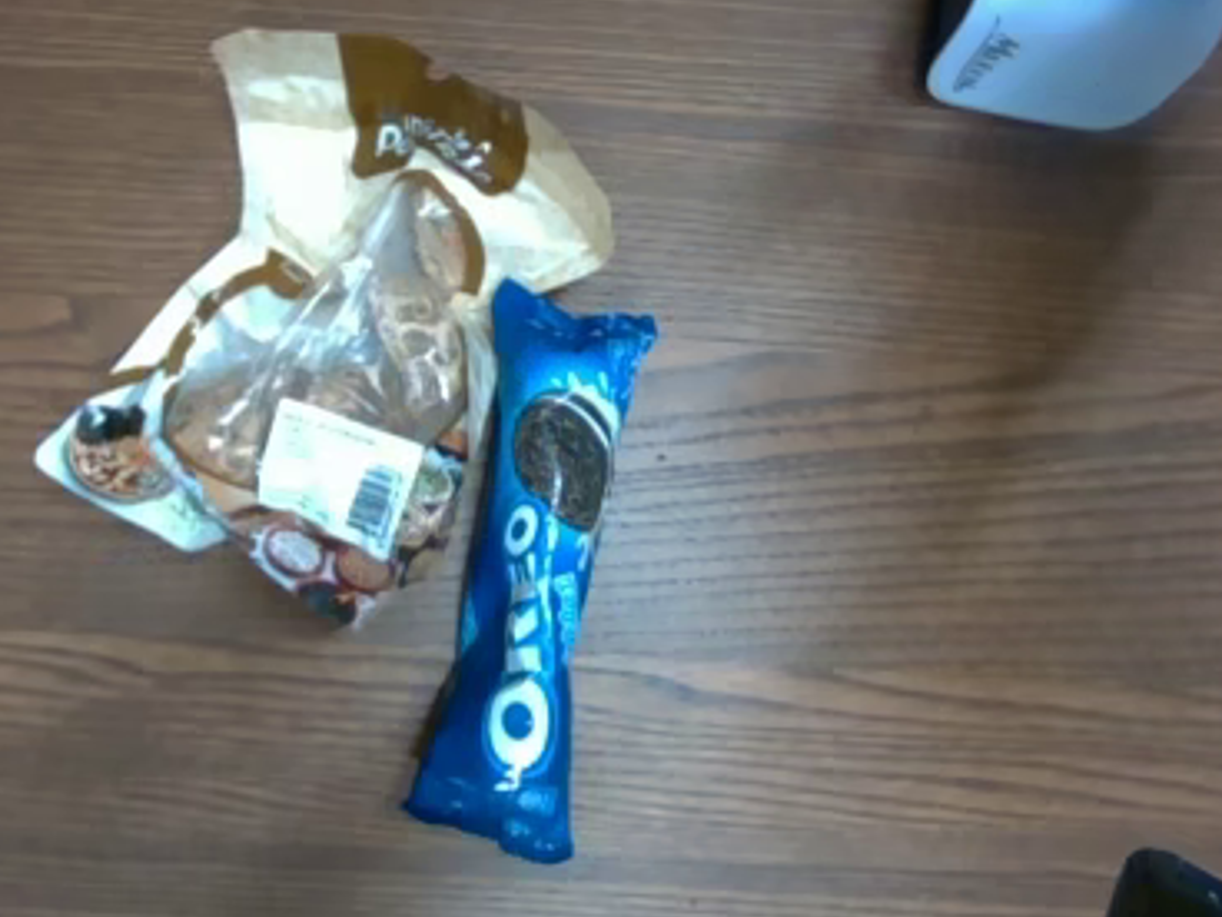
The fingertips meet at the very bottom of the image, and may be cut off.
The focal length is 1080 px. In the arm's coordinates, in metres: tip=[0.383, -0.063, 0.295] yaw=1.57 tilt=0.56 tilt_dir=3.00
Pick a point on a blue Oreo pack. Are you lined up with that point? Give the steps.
Blue Oreo pack: pixel (496, 772)
Spot straight below the gripper: (440, 696)
Gap right in the image: about 0.018 m
Gap up in the image: about -0.023 m
Image right, in the arm's axes = (cos(yaw), sin(yaw)) = (cos(1.57), sin(1.57)) = (0.001, 1.000)
Image up, in the arm's axes = (-sin(yaw), cos(yaw)) = (-1.000, 0.001)
Move = gap right * image right + gap up * image up = 0.018 * (0.001, 1.000) + (-0.023) * (-1.000, 0.001) = (0.023, 0.018) m
New position = tip + move = (0.383, -0.063) + (0.023, 0.018) = (0.406, -0.045) m
Length of the move = sqrt(0.023^2 + 0.018^2) = 0.029 m
Lined up (within 0.02 m)? 0.029 >= 0.02, so no
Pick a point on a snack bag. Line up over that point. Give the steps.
Snack bag: pixel (273, 436)
Spot straight below the gripper: (440, 696)
Gap right in the image: about -0.056 m
Gap up in the image: about 0.086 m
Image right, in the arm's axes = (cos(yaw), sin(yaw)) = (cos(1.57), sin(1.57)) = (0.001, 1.000)
Image up, in the arm's axes = (-sin(yaw), cos(yaw)) = (-1.000, 0.001)
Move = gap right * image right + gap up * image up = -0.056 * (0.001, 1.000) + 0.086 * (-1.000, 0.001) = (-0.086, -0.056) m
New position = tip + move = (0.383, -0.063) + (-0.086, -0.056) = (0.297, -0.119) m
Length of the move = sqrt((-0.086)^2 + (-0.056)^2) = 0.103 m
Lined up to begin with (within 0.02 m)? 0.103 >= 0.02, so no
